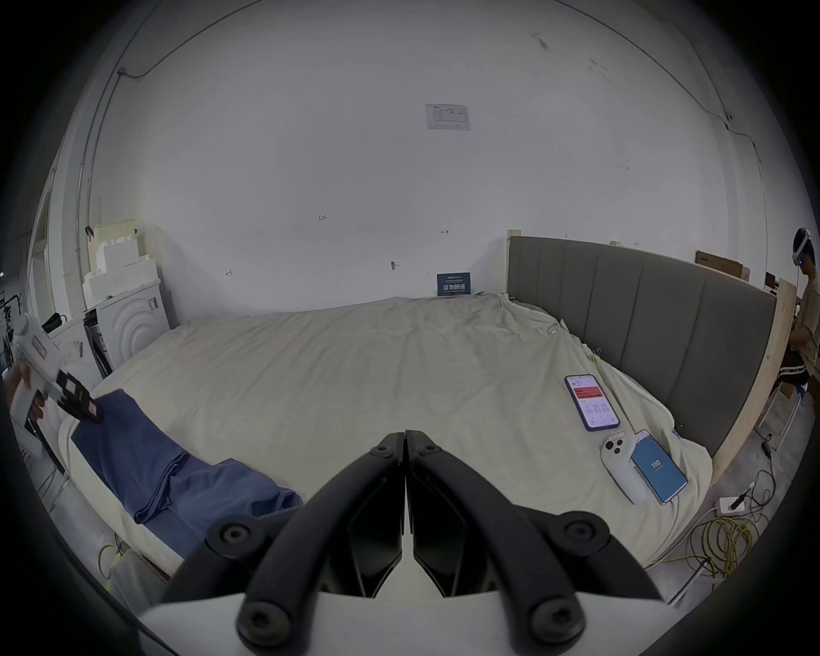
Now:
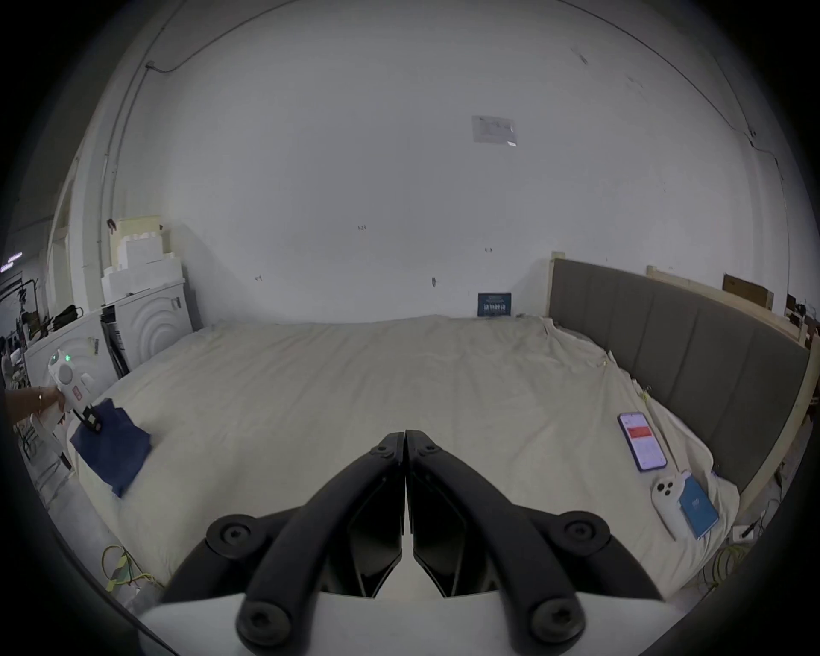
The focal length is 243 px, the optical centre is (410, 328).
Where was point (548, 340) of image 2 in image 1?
[501, 312]
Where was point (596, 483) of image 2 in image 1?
[536, 439]
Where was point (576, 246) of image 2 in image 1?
[533, 224]
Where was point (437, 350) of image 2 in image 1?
[392, 326]
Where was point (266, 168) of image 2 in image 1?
[232, 166]
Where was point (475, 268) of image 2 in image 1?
[433, 250]
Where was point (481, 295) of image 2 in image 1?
[440, 276]
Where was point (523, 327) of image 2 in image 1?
[479, 302]
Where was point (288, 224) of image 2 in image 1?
[254, 219]
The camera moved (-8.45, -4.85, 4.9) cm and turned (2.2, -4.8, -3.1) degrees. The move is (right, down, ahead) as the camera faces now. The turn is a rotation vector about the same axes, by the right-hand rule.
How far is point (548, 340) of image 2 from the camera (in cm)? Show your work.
In image 1: (501, 312)
Lens distortion: too large to triangulate
Estimated depth ≈ 78.3 cm
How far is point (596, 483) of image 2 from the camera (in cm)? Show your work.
In image 1: (536, 439)
Lens distortion: too large to triangulate
Estimated depth ≈ 27.6 cm
